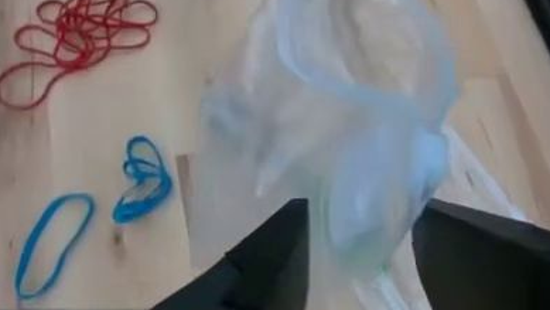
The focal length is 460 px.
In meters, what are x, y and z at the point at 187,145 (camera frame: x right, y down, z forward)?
(-0.069, -0.008, 0.374)

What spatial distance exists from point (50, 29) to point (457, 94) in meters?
0.357

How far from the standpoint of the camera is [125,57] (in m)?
0.396

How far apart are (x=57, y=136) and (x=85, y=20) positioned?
105mm

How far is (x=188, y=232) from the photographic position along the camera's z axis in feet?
1.156

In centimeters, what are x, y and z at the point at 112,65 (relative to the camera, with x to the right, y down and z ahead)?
(-13.4, -7.5, 39.3)

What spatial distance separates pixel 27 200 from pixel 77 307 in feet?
0.291

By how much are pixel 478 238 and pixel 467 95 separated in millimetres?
355

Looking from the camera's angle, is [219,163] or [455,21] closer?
[219,163]

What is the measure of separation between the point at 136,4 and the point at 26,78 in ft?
0.357

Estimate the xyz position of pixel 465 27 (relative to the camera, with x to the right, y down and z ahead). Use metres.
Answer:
(0.183, -0.122, 0.420)

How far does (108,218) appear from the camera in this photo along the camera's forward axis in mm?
354

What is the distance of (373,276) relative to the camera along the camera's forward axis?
34.4 cm

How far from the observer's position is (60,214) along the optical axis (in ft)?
1.162

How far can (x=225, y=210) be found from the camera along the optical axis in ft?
1.176

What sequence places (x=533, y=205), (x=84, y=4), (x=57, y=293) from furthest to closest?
(x=84, y=4)
(x=533, y=205)
(x=57, y=293)

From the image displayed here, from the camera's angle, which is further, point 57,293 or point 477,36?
point 477,36

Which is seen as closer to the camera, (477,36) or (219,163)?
(219,163)

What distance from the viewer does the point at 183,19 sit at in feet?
1.344

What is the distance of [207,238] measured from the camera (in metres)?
0.351

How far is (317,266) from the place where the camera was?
13.66 inches

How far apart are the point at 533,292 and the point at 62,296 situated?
0.339m

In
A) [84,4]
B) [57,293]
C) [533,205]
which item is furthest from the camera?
[84,4]
